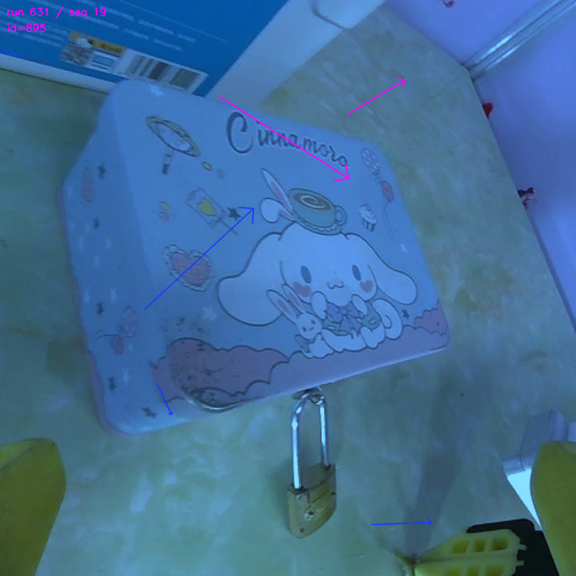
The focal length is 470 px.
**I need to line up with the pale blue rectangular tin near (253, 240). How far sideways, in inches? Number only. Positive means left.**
+0.7

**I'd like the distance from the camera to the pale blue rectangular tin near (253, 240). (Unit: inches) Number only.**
7.4

